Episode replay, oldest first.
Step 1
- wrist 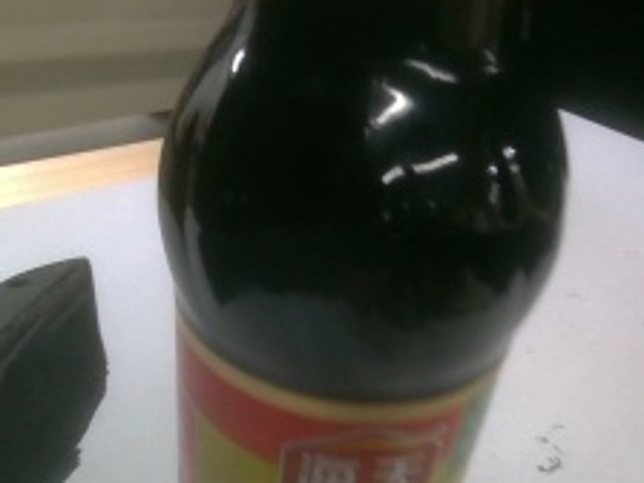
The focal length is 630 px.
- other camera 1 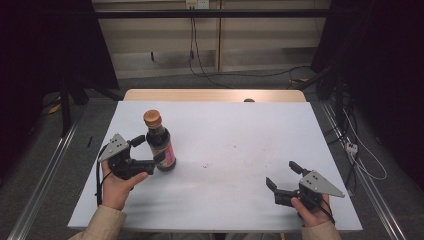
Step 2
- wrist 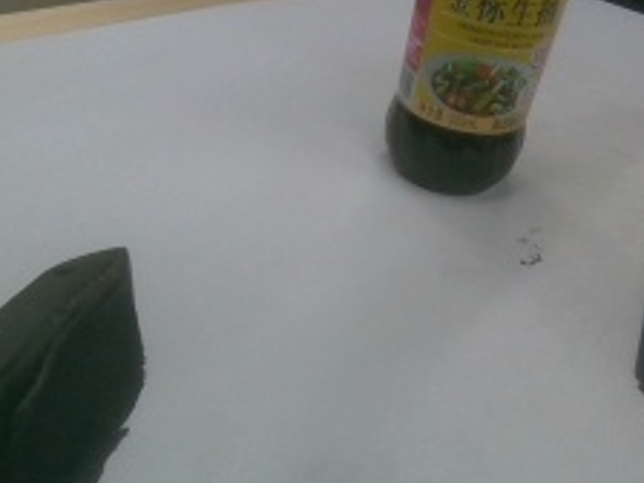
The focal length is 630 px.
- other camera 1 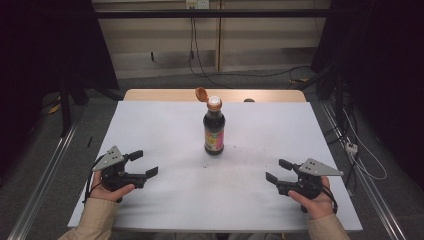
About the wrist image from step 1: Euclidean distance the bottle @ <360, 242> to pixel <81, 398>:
5 centimeters
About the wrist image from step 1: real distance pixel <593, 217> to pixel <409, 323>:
42 centimeters
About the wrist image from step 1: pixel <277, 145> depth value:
6 centimeters
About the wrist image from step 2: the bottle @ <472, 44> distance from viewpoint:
25 centimeters
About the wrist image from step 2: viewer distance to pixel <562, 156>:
34 centimeters
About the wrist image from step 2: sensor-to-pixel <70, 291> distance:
8 centimeters
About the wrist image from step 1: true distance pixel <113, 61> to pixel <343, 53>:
164 centimeters
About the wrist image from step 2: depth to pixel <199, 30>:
42 centimeters
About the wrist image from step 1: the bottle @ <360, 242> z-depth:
6 centimeters
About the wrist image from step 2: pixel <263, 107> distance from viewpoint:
34 centimeters
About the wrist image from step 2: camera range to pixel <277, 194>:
28 centimeters
